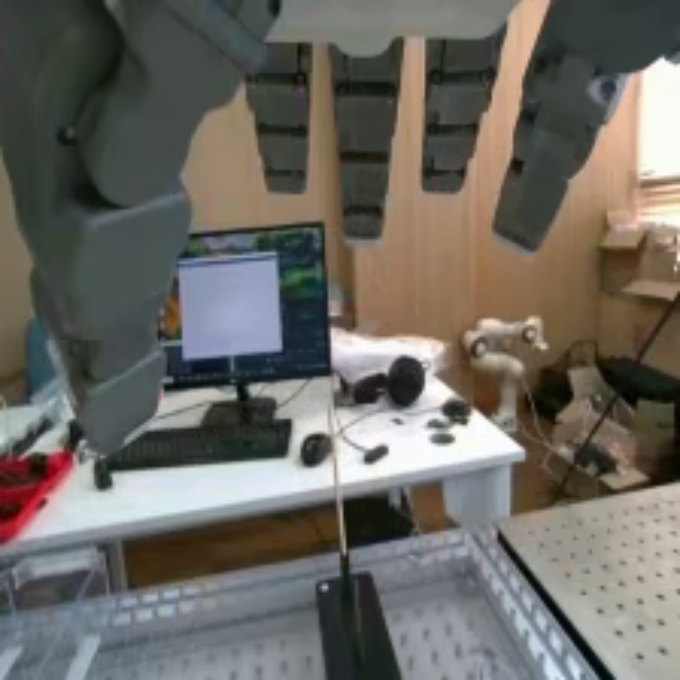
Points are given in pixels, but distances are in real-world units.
Point [575, 563] to point [7, 204], how far?
3.18 meters
Tell me how far into the scene point [265, 526] sits, measured from the camera.
2.12 meters
Point [174, 547] — depth?
2.02 meters
